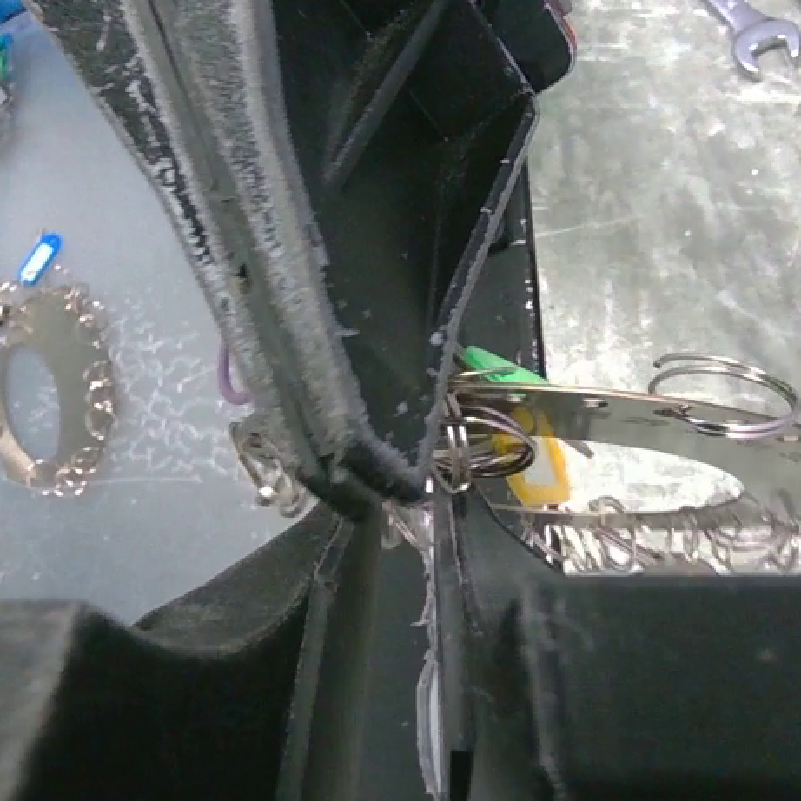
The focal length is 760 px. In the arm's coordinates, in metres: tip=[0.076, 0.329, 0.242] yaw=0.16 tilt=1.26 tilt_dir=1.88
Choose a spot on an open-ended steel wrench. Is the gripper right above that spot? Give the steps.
Open-ended steel wrench: at (758, 32)
Spot straight below the gripper: (636, 587)
Error right in the picture ≈ 0.092 m
Error up in the picture ≈ 0.281 m
Picture right, in the arm's axes = (cos(yaw), sin(yaw)) = (cos(0.16), sin(0.16)) = (0.987, 0.159)
Picture up, in the arm's axes = (-sin(yaw), cos(yaw)) = (-0.159, 0.987)
Move = error right × picture right + error up × picture up = 0.092 × (0.987, 0.159) + 0.281 × (-0.159, 0.987) = (0.046, 0.292) m
Target = tip + move = (0.076, 0.329) + (0.046, 0.292) = (0.122, 0.621) m
Length of the move = √(0.046² + 0.292²) = 0.296 m
Lined up (within 0.02 m)? 0.296 ≥ 0.02, so no
